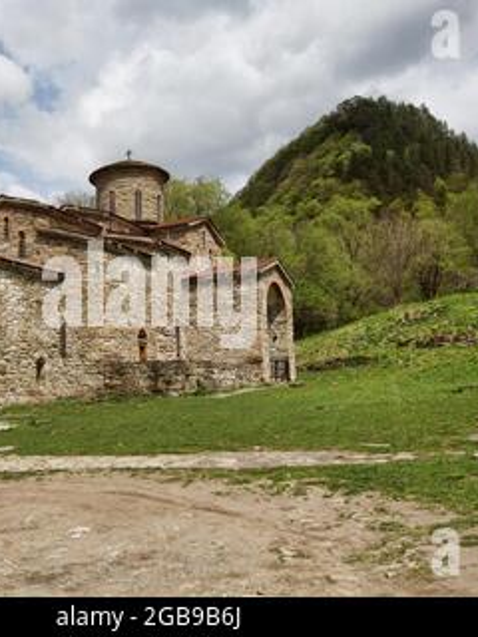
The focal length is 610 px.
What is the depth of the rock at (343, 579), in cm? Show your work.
Opposite edges: (326, 578), (357, 578)
Physical size ≈ 21.1 cm
Size in the image = 357 − 326 = 31 px
Depth = focal length × physical size / size in the image = 610 × 21.1 / 31 = 415.2 cm
